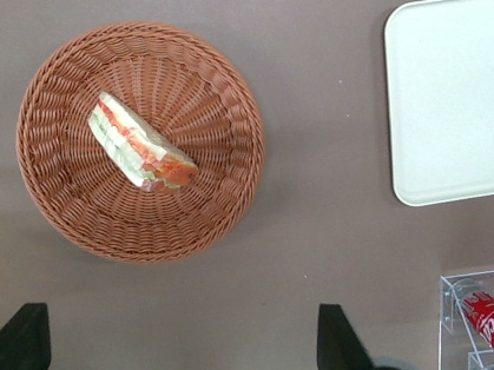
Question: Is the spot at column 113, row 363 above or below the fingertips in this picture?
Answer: The spot at column 113, row 363 appears below the fingertips in the picture.

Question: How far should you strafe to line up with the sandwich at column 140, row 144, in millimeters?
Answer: Best guess: 72mm to the left.

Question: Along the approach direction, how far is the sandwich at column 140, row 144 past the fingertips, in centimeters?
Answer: Approx. 33.5cm.

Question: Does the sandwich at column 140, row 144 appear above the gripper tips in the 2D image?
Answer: Yes.

